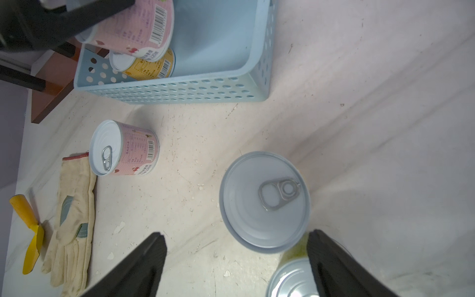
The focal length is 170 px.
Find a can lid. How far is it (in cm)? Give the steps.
Position in the image: (264, 197)
Edges: (219, 202), (309, 202)
Size in pixels = 309 - 219 = 90 px
True size ~ 7.5 cm
Distance = focal length * true size / size in pixels = 170 * 7.5 / 90 = 14.2 cm
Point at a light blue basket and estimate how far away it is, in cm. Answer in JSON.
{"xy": [221, 44], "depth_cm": 25.2}
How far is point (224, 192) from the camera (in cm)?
15.2
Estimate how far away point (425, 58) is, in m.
0.154
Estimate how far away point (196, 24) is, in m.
0.280
